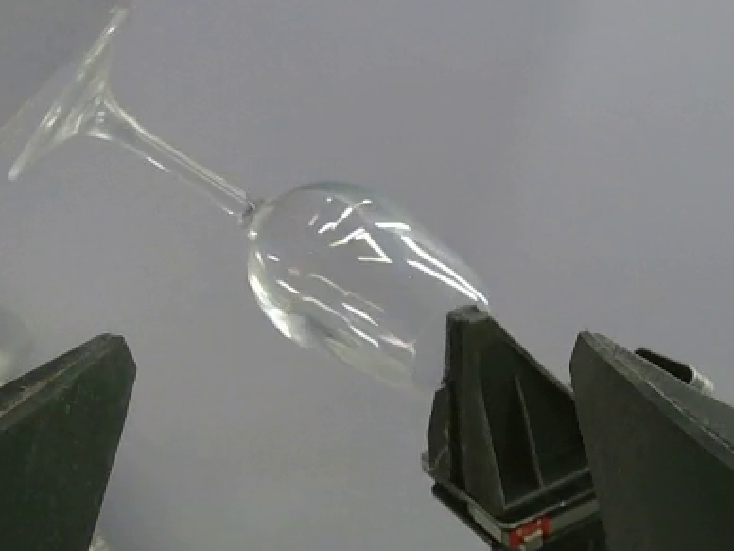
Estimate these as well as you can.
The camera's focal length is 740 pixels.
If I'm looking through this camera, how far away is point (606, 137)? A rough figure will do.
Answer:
63 cm.
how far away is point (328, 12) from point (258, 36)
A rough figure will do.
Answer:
8 cm.
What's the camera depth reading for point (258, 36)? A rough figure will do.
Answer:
74 cm.
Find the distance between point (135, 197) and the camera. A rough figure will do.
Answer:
80 cm.
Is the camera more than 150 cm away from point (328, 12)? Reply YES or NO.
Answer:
NO.
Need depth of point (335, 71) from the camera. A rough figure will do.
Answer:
72 cm.
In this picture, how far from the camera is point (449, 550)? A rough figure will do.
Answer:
70 cm.
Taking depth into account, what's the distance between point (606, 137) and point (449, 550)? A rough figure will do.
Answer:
40 cm.
